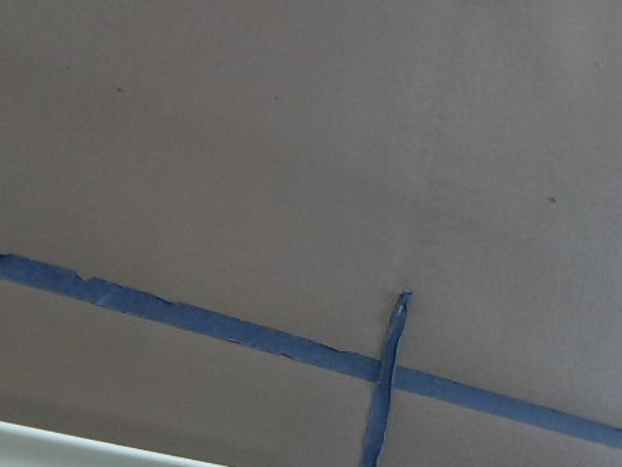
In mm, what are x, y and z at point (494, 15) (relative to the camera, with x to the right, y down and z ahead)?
(97, -115, 346)

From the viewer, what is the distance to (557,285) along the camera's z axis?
32.7 cm

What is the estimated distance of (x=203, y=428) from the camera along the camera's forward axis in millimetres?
241

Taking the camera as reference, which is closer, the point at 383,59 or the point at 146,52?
the point at 146,52

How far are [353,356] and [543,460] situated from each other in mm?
111

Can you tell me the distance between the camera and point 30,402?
218 mm

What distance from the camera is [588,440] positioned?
0.316m

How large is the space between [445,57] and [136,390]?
22.0 cm

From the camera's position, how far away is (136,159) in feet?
0.827

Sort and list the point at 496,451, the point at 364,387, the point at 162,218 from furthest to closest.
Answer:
the point at 496,451 → the point at 364,387 → the point at 162,218

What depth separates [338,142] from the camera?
292 millimetres

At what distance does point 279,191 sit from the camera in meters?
0.275

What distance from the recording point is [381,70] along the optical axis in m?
0.309

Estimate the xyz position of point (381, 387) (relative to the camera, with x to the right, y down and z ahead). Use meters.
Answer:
(0.031, 0.067, 0.276)

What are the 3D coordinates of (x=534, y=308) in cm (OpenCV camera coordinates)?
(11.0, 3.7, 31.9)

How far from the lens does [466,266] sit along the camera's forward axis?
307 mm

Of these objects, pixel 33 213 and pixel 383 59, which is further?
pixel 383 59

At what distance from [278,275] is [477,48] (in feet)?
0.545

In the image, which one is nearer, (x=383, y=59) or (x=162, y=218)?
(x=162, y=218)

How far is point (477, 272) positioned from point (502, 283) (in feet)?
0.051

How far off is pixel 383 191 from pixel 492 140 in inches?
2.83

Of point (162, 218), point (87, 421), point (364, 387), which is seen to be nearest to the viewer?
point (87, 421)

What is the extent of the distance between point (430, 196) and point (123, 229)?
14.5cm
